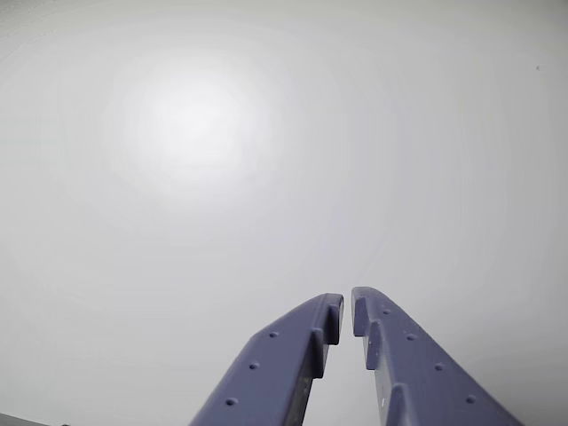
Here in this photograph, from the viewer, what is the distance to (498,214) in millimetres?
311

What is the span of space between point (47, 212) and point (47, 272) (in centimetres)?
4.2

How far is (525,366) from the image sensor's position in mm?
302

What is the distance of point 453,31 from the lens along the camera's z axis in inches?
12.66

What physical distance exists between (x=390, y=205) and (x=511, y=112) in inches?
4.50

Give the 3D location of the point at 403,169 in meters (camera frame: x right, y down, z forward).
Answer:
(0.054, -0.026, 0.312)

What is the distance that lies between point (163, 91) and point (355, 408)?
0.810 ft

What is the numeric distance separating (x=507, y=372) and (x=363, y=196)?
6.35 inches

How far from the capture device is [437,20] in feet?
1.056

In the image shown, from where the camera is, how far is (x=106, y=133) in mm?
301

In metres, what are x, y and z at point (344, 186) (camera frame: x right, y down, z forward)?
(0.016, -0.015, 0.309)

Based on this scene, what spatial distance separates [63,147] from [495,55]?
32.0 centimetres

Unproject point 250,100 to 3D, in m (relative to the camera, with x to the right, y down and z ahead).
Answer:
(-0.045, -0.071, 0.309)

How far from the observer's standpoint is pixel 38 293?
29.0 centimetres

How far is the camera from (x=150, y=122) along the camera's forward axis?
0.993 feet

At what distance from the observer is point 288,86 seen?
31.2 centimetres

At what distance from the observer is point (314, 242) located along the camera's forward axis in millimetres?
305

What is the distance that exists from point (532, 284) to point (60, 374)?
34.6 cm
